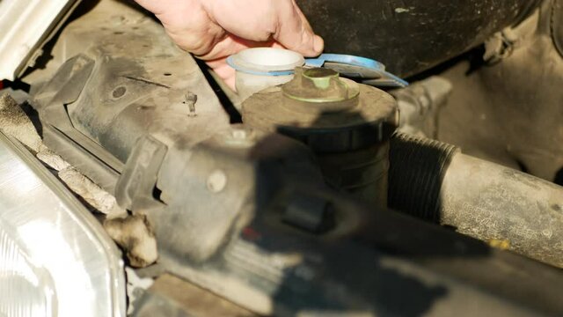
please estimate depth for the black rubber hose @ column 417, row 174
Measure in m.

Around 0.654 meters

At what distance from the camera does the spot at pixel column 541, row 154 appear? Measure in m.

Around 0.859 meters

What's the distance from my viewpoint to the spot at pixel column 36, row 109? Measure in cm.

Around 66.0 centimeters

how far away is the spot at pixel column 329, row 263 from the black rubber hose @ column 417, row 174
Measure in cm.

Around 21.5 centimeters

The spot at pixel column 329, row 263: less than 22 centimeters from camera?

No

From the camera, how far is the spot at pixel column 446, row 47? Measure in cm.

Around 80.5 centimeters

